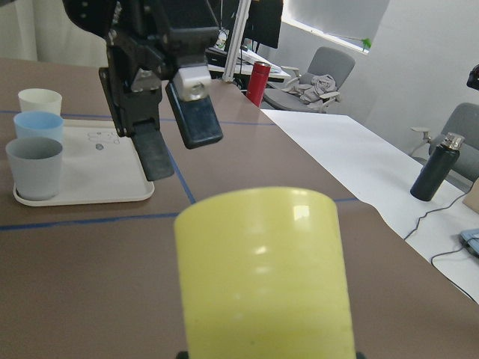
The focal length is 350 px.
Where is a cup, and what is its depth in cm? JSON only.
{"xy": [263, 284], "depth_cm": 12.2}
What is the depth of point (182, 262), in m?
0.14
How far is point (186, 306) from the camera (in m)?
0.14
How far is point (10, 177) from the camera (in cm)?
58.6
